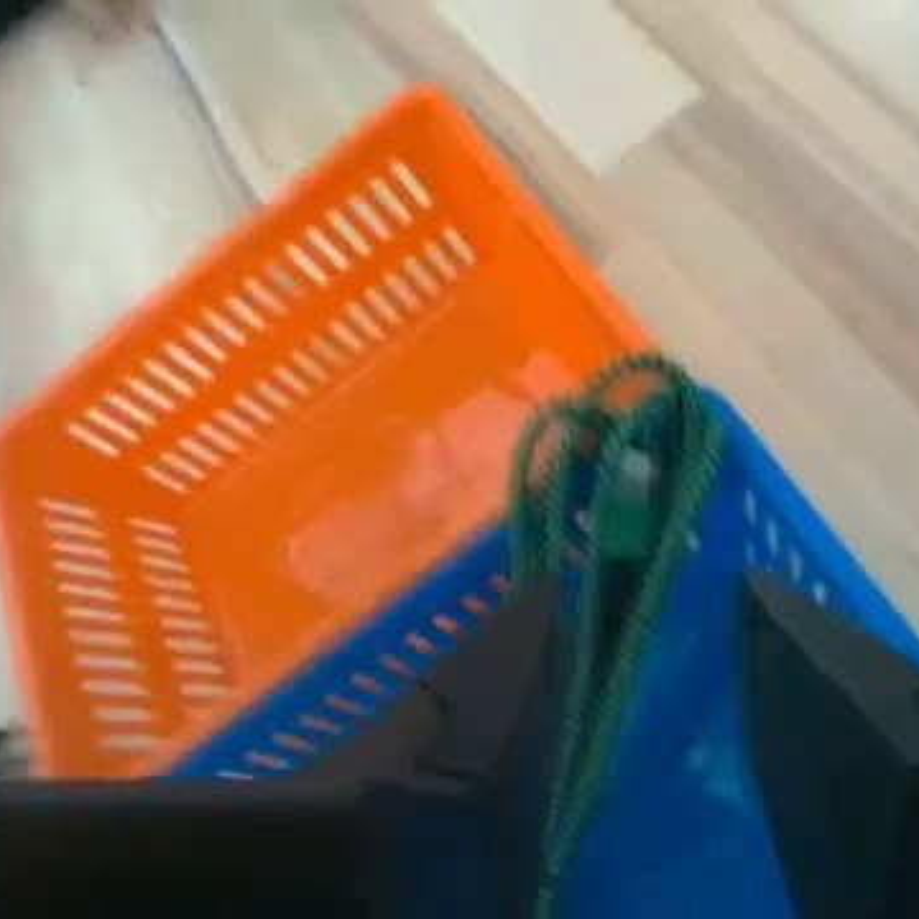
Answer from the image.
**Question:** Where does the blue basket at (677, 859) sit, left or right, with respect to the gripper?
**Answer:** I'm going with right.

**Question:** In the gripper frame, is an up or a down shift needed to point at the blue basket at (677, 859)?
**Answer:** It's down in the gripper's frame.

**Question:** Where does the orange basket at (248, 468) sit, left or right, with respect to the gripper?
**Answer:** I'm going with left.

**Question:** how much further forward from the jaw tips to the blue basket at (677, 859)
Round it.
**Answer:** Approximately 4 centimeters.

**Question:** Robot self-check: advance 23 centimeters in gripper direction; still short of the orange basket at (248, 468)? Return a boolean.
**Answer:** false

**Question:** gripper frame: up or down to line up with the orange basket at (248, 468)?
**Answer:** Go down.

